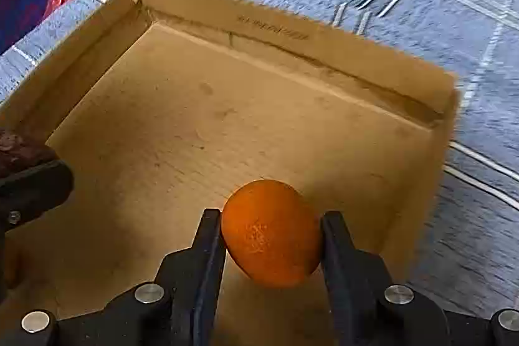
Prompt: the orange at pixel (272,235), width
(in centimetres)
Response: The orange at pixel (272,235): about 2.6 cm.

